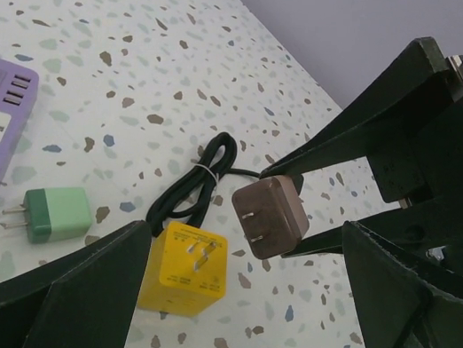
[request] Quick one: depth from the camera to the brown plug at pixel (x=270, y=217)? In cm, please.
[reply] 18.6cm
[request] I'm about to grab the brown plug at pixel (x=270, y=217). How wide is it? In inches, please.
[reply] 1.5in
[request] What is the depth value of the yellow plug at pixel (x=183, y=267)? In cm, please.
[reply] 28.7cm
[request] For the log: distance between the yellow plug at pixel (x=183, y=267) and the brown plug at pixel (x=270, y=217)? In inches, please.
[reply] 5.3in
